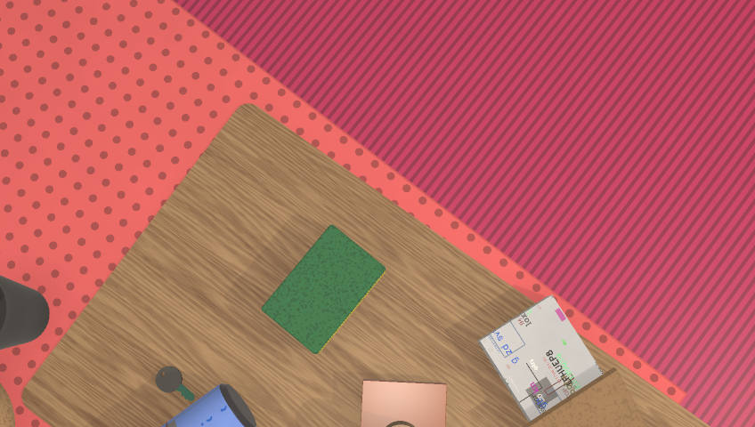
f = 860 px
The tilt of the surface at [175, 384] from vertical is 87 deg.
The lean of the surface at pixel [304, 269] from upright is 90 deg.
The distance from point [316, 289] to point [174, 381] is 0.16 m.
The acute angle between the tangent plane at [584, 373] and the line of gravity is 90 deg.
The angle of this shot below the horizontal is 82 deg.
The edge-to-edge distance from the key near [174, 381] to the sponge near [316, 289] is 0.10 m.
